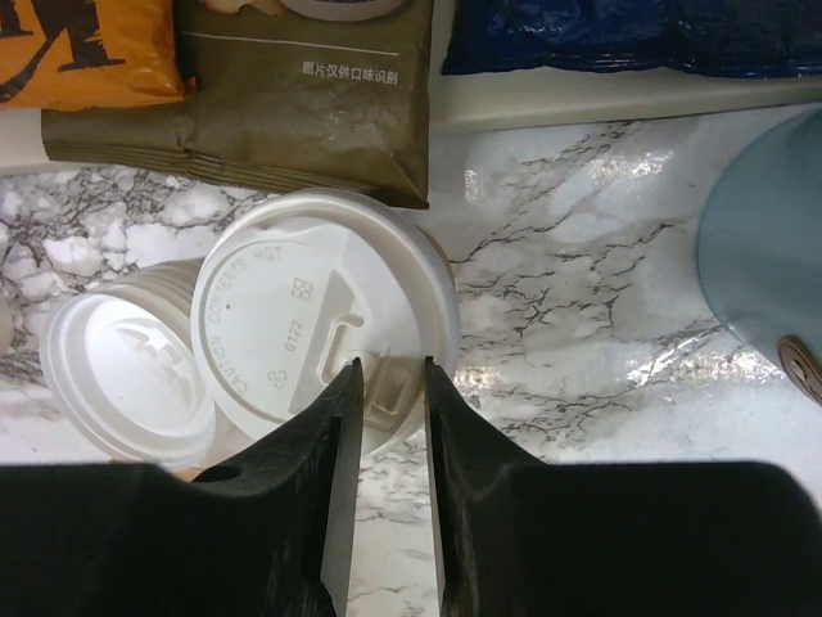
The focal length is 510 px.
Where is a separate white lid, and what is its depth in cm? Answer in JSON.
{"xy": [321, 282], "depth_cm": 15.1}
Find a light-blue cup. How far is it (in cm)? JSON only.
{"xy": [760, 225], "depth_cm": 15.6}
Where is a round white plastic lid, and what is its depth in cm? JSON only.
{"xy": [121, 373], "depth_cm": 24.2}
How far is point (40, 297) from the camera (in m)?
0.303
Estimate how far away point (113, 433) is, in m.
0.252
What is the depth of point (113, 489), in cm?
3.3
